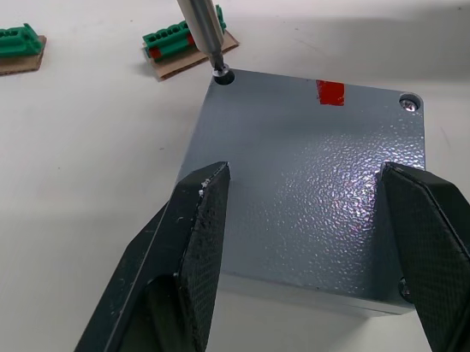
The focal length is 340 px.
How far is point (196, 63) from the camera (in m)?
0.20
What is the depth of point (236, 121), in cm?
11.5
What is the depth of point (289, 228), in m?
0.09
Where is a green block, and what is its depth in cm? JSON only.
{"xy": [18, 40], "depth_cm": 19.5}
